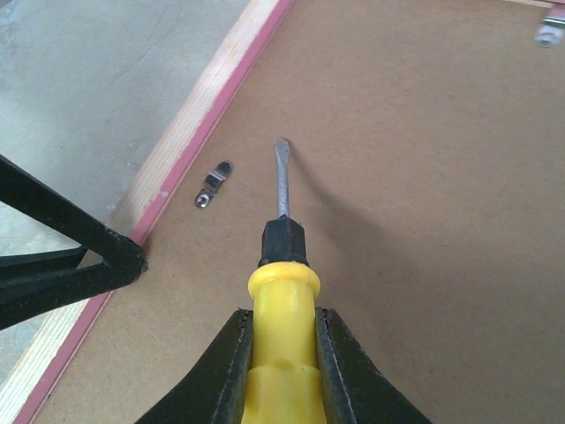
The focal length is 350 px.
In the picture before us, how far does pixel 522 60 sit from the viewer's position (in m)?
0.132

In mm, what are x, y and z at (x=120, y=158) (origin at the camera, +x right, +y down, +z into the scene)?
(-86, -27, 183)

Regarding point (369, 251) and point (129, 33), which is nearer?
point (369, 251)

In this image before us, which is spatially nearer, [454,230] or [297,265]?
[297,265]

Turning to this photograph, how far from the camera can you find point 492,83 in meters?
0.133

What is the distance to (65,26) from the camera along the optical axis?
239 millimetres

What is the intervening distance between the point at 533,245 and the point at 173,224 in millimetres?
136

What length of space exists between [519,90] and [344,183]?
74mm

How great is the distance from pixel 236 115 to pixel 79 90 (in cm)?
12.1

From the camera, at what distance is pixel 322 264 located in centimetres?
12.6

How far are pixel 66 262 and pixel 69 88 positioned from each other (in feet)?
0.430

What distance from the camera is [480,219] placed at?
118 mm

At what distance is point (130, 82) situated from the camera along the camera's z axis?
7.88 inches

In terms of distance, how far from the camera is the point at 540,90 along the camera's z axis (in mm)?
127

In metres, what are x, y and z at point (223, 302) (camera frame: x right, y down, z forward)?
(-0.023, 0.036, 0.134)

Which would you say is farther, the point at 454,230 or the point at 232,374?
the point at 454,230

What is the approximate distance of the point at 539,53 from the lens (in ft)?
0.430

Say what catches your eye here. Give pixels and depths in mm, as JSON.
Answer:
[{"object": "small metal retaining clip", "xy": [214, 184], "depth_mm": 149}, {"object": "yellow-handled screwdriver", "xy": [281, 266], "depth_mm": 88}]
